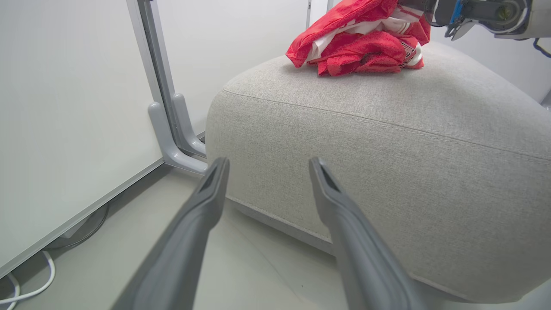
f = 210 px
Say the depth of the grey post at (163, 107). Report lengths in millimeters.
The camera is 586mm from the grey post at (163, 107).

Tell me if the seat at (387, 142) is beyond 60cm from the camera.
Nope

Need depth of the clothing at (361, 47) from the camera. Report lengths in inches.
That's 11.8in.

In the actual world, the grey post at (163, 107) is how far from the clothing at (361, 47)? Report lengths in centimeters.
About 52.4cm apart.

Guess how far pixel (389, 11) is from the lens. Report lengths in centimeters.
Its depth is about 28.6cm.

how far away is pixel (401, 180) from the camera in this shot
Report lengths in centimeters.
It's 25.3cm away.

